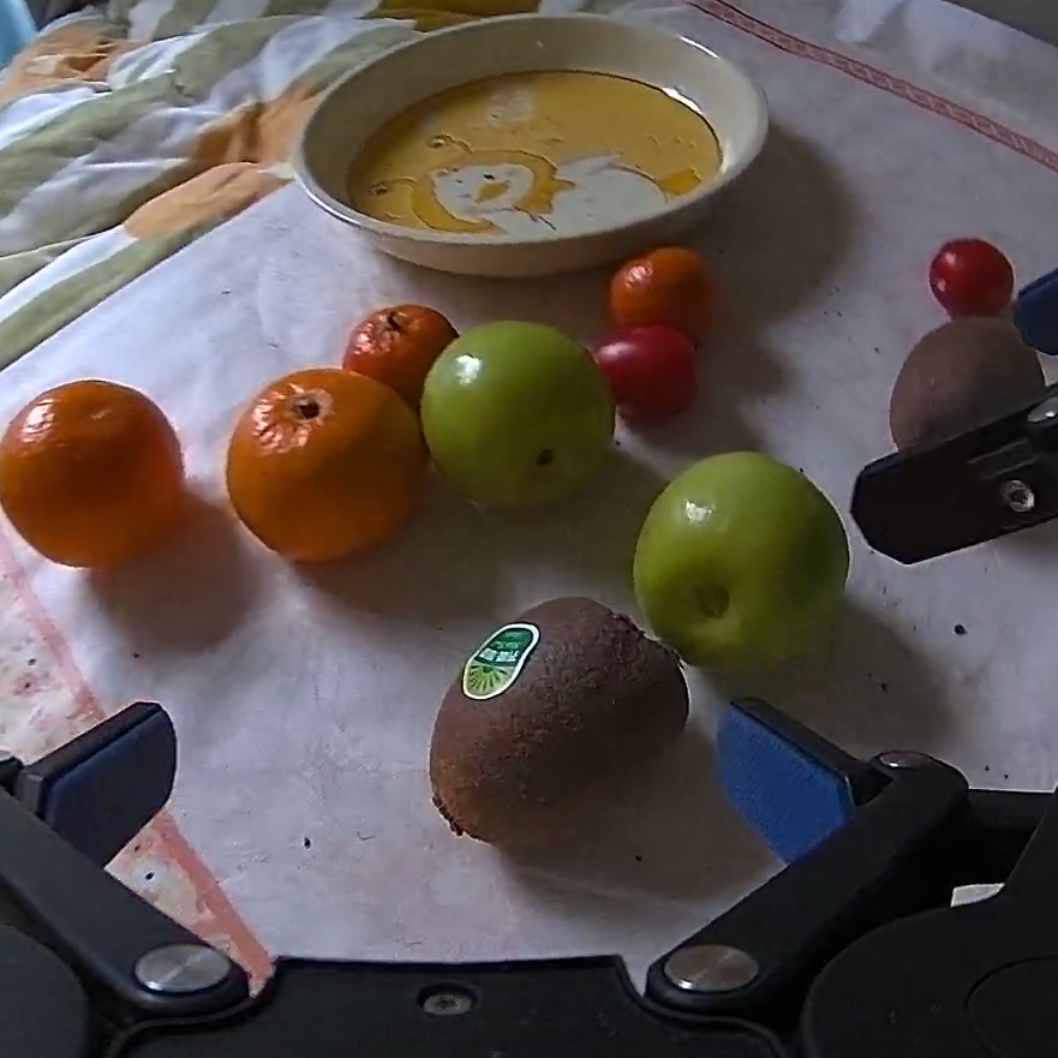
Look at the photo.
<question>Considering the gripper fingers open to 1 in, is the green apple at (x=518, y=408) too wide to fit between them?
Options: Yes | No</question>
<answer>Yes</answer>
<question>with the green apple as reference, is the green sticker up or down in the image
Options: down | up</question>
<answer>down</answer>
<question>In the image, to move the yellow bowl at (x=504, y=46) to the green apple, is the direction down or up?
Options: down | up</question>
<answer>down</answer>
